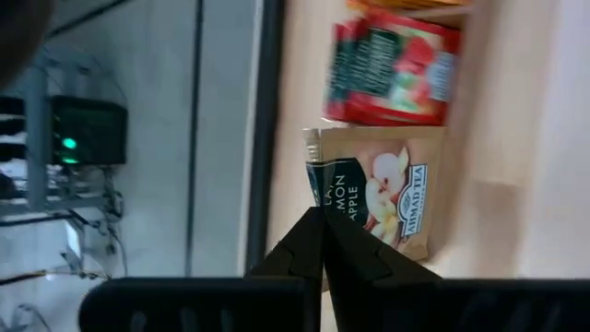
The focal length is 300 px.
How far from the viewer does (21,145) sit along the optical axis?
2.05 m

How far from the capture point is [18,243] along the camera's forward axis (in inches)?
113.63

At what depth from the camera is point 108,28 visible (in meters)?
2.57

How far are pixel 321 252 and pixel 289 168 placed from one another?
0.25 metres

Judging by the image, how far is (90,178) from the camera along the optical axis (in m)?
2.32

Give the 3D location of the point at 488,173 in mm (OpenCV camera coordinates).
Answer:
(135, 3, 210)

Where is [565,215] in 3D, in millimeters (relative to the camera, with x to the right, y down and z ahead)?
(168, 29, 185)

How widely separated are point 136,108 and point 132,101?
8.9 centimetres

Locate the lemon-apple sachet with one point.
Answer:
(383,199)

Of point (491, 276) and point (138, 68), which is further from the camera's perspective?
point (138, 68)

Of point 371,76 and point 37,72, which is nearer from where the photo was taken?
point 371,76

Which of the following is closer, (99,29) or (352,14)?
(352,14)

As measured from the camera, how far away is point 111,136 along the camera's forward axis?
7.228ft

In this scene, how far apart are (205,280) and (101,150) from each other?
256.3 cm

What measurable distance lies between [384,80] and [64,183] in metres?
2.69

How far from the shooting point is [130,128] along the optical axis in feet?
7.71

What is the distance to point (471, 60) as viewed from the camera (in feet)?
0.66

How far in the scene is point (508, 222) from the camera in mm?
203
